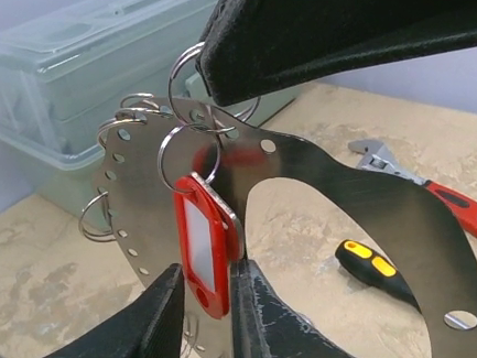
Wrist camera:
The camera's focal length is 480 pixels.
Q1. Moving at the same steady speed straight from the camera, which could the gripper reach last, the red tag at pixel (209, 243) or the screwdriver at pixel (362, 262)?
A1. the screwdriver

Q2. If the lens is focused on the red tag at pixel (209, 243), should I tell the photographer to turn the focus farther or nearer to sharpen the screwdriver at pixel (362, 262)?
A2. farther

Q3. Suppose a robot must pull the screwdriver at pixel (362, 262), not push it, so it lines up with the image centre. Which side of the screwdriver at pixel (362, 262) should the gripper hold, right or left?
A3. left

